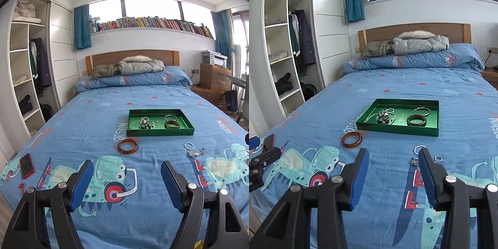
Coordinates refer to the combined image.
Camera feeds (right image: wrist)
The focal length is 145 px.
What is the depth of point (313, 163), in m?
0.408
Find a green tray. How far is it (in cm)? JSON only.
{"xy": [396, 130], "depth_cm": 49.6}
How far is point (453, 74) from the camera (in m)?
1.173
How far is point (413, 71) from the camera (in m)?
1.289
